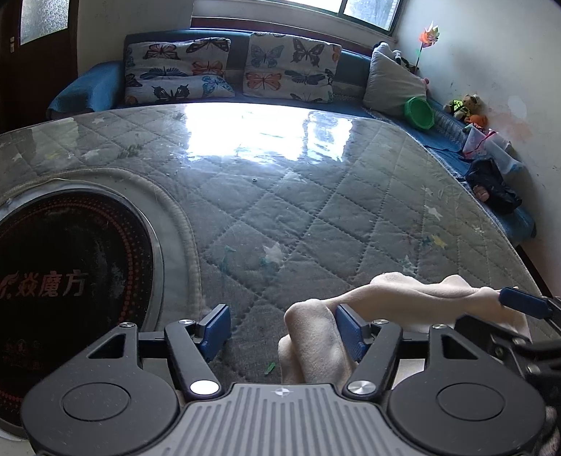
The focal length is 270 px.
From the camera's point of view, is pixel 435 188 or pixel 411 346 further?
pixel 435 188

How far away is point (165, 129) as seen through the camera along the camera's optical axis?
33.6 cm

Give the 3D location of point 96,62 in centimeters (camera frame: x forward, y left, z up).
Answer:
(116.0, 117.2, 107.8)

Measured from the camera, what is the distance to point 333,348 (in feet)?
0.404

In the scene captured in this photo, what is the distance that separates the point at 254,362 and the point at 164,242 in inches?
4.72

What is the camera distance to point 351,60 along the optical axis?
1619mm

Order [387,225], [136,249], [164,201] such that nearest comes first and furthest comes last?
[136,249] → [164,201] → [387,225]

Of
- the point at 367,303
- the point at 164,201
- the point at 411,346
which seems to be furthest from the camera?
the point at 164,201

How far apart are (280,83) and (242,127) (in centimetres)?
135.1

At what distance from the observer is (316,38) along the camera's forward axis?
1893 mm

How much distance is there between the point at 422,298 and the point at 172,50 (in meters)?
1.630

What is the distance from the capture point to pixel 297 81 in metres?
1.518

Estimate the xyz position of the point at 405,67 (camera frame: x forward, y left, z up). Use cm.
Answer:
(175.5, -101.7, 135.0)

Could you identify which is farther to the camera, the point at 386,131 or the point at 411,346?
the point at 386,131

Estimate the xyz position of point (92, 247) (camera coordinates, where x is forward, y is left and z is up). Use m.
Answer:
(0.185, 0.158, -0.014)

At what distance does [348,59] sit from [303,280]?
1944 mm

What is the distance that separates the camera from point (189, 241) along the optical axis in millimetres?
211

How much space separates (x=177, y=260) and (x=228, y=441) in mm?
171

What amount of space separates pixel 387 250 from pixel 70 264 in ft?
0.947

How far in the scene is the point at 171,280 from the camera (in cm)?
18.3

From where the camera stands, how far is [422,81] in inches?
68.96

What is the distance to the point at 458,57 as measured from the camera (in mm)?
1574

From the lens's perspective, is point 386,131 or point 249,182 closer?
point 249,182
